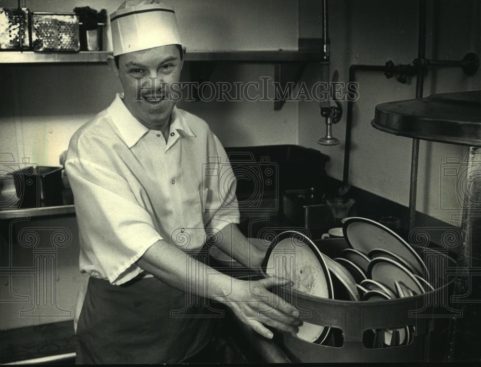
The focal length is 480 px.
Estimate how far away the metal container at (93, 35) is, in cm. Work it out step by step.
Edge pixels: (98, 23), (98, 51)
Physical size ≈ 10.4 cm
Size in the image = 51 − 23 = 28 px
Distance = focal length × physical size / size in the image = 480 × 10.4 / 28 = 178.3 cm
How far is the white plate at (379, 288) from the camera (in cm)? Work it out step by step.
Edge pixels: (359, 284), (396, 296)
Physical size ≈ 7.8 cm
Size in the image = √((396 − 359)² + (296 − 284)²) = 39 px
Distance = focal length × physical size / size in the image = 480 × 7.8 / 39 = 96.0 cm
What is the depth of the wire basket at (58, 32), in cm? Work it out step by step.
Edge pixels: (31, 32), (79, 32)
Physical size ≈ 17.0 cm
Size in the image = 79 − 31 = 48 px
Distance = focal length × physical size / size in the image = 480 × 17.0 / 48 = 170.0 cm
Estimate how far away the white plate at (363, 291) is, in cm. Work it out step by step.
Edge pixels: (356, 285), (367, 293)
Physical size ≈ 2.8 cm
Size in the image = √((367 − 356)² + (293 − 285)²) = 14 px
Distance = focal length × physical size / size in the image = 480 × 2.8 / 14 = 96.0 cm
